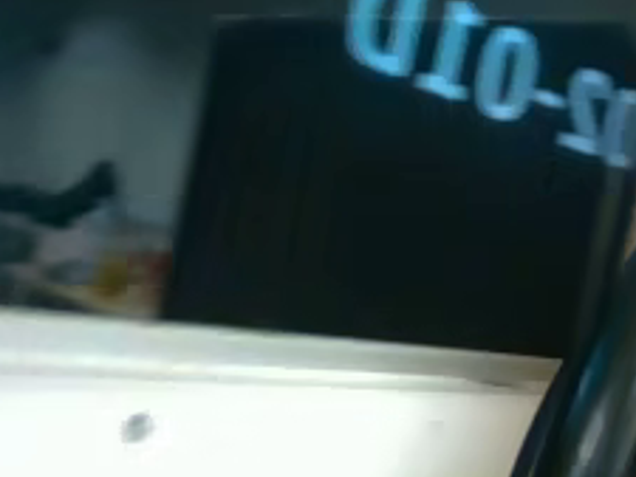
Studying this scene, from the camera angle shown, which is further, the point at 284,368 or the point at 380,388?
the point at 380,388

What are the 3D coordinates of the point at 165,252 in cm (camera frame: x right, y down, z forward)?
(-10.0, 1.0, 67.5)

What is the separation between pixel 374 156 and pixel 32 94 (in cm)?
27.1

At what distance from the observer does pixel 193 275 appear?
0.69m

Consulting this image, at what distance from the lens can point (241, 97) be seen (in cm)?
69.4

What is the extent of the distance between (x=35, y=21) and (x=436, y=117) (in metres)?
0.34

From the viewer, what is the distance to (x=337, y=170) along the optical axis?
75.3 cm

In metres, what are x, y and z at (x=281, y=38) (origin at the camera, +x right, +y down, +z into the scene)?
(-0.024, -0.148, 0.705)

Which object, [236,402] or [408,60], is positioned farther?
[408,60]

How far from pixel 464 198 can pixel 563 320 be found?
0.22 metres

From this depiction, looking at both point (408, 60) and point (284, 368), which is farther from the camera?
point (408, 60)

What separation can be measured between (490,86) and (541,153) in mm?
102

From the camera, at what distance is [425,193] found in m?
0.81

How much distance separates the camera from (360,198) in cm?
77.1

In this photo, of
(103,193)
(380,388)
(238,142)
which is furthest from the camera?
(380,388)

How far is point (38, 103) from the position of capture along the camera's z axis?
613mm

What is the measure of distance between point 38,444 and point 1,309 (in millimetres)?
84

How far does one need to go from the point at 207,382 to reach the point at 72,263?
11.7cm

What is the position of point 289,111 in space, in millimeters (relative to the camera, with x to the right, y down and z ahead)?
(-18, -96, 718)

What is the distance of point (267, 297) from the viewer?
730mm

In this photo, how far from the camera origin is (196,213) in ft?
2.25

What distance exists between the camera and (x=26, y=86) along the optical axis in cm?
60.7

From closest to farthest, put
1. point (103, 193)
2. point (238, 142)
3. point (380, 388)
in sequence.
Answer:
point (103, 193) → point (238, 142) → point (380, 388)
